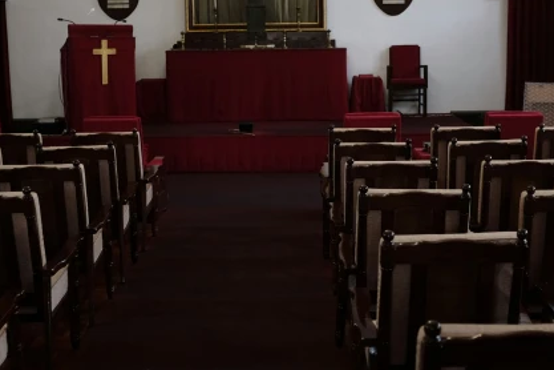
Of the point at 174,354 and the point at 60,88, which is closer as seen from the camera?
the point at 174,354

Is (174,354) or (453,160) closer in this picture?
(174,354)

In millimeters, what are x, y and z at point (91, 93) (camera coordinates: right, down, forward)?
(-2069, -1013, 9860)

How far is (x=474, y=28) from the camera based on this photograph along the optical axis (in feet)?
42.9

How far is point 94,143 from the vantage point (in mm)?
6087

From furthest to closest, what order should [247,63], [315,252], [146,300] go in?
1. [247,63]
2. [315,252]
3. [146,300]

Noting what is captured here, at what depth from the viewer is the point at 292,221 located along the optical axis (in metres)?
7.26

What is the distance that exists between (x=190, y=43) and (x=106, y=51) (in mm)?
3120

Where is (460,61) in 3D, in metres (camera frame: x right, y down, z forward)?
(2.75, -1.84, 13.17)

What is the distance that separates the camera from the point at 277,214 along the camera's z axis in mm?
7524

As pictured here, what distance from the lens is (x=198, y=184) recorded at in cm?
926

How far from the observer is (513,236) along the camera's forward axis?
266cm

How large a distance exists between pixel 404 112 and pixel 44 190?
9.23m

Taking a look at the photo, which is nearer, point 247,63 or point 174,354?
point 174,354

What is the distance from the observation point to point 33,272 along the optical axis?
3709mm

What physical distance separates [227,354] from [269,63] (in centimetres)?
804

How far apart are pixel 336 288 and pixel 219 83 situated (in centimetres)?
752

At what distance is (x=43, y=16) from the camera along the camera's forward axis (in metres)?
13.2

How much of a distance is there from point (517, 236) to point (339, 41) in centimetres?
1075

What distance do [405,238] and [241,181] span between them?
6740 millimetres

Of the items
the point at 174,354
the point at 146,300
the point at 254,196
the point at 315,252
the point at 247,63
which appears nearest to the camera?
the point at 174,354

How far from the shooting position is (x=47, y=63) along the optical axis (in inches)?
525

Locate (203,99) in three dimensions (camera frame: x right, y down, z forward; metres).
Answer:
(-0.99, -1.16, 11.94)
